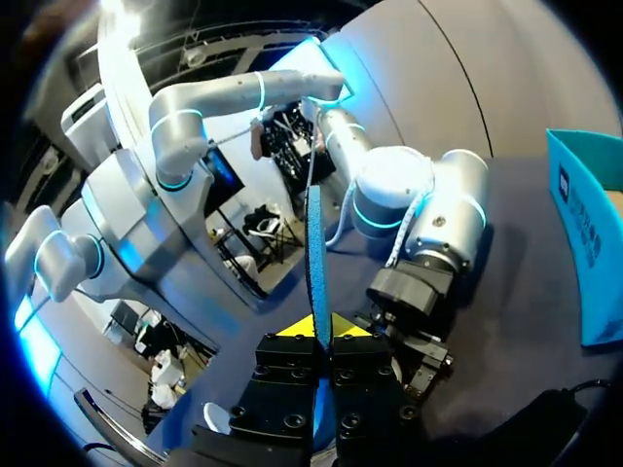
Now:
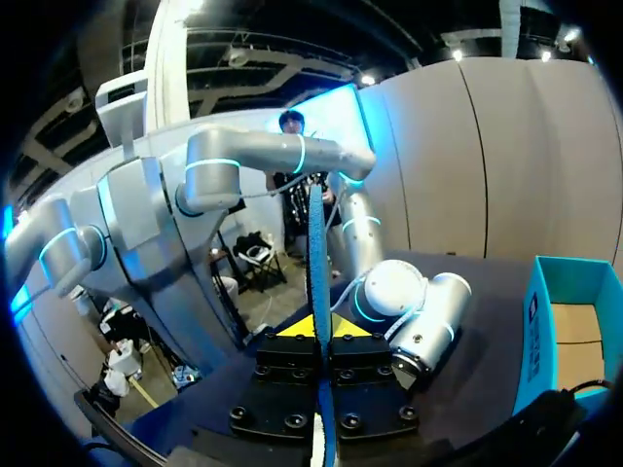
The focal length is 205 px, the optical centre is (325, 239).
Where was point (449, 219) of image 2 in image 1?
[449, 142]
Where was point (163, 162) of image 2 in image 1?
[137, 152]
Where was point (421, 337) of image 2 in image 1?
[443, 218]
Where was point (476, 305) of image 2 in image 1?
[500, 200]
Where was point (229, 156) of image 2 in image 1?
[187, 107]
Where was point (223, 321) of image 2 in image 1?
[242, 296]
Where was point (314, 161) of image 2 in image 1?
[277, 89]
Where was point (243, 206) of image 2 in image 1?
[242, 186]
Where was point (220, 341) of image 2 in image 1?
[240, 315]
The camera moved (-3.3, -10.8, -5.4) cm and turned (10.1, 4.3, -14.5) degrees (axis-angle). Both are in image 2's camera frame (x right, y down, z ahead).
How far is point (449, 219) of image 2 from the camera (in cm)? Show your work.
Same point in image 1: (449, 142)
Lens distortion: too large to triangulate
Depth by eye ~ 154.8 cm
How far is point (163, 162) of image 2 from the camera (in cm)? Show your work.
Same point in image 1: (137, 152)
Lens distortion: too large to triangulate
Depth by eye ~ 45.2 cm
